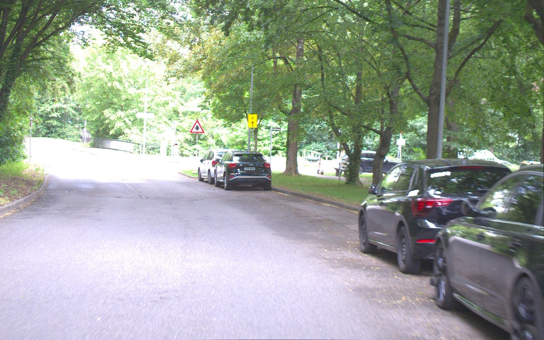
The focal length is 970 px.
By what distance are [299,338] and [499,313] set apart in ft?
5.33

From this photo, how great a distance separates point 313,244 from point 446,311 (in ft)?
22.6

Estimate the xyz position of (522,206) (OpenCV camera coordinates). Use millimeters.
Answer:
(1955, 304, 7509)

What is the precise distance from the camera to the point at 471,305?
8.56m

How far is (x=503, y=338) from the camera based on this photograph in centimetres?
815

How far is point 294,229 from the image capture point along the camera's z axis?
19049mm

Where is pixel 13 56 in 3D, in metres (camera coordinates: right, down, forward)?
(-8.94, -3.81, 33.76)

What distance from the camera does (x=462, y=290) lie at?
29.3ft

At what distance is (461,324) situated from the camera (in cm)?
874

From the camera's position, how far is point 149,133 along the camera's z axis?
79.3m

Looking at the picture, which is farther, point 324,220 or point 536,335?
point 324,220

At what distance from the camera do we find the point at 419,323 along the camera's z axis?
886cm

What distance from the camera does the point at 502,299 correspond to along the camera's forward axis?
24.3 ft

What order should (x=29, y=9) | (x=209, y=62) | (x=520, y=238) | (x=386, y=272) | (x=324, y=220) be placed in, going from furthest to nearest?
(x=209, y=62) → (x=29, y=9) → (x=324, y=220) → (x=386, y=272) → (x=520, y=238)

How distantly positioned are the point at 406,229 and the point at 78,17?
970 inches

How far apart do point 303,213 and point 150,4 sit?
10520mm

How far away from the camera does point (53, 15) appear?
32575mm

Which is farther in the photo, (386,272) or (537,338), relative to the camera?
(386,272)

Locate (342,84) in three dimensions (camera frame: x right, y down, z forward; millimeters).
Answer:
(2821, -3202, 38034)

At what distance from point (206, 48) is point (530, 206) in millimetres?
39207

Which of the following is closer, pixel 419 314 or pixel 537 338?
pixel 537 338

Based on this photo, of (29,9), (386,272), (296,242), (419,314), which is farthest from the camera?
(29,9)

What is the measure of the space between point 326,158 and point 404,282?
58.9m
